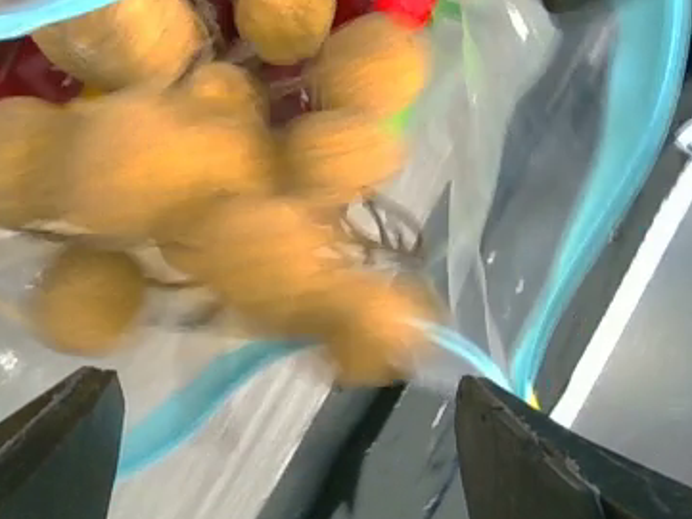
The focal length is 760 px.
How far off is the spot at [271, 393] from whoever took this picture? 15.0 in
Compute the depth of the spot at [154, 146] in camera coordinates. 5.0 in
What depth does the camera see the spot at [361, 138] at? 5.7 in
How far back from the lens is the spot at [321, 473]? 16.4 in
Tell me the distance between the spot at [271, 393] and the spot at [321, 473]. 2.7 in
